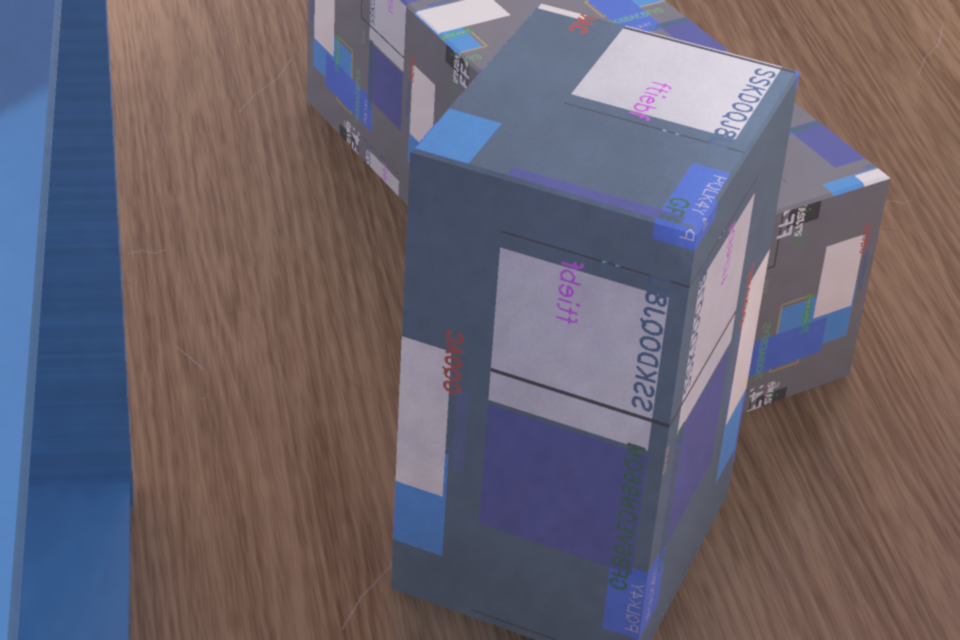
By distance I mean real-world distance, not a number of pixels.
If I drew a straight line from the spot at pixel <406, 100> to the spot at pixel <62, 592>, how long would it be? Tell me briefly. Around 0.201 meters, point to point.
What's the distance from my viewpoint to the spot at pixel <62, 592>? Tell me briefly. Maybe 0.518 meters.
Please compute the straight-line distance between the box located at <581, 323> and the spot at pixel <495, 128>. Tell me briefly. Straight line: 0.046 meters.
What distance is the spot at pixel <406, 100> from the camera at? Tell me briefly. Somewhere near 0.649 meters.
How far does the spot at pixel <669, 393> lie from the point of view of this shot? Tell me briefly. The spot at pixel <669, 393> sits about 0.465 meters away.
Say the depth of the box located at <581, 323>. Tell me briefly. Roughly 0.464 meters from the viewpoint.
